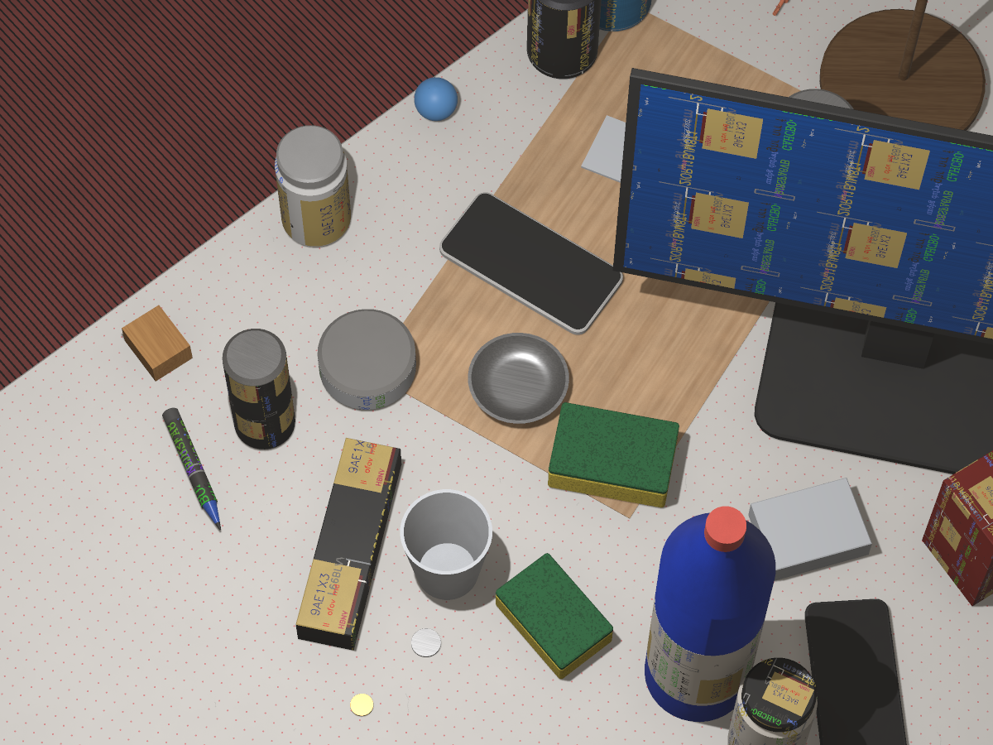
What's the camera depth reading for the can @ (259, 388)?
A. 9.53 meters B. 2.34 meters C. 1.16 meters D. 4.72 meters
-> B
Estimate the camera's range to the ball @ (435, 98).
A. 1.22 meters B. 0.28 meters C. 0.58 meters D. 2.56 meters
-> D
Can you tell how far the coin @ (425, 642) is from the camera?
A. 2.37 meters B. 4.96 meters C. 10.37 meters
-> A
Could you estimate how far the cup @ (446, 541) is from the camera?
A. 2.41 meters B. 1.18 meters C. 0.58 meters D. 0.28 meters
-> A
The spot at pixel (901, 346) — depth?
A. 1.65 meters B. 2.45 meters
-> B
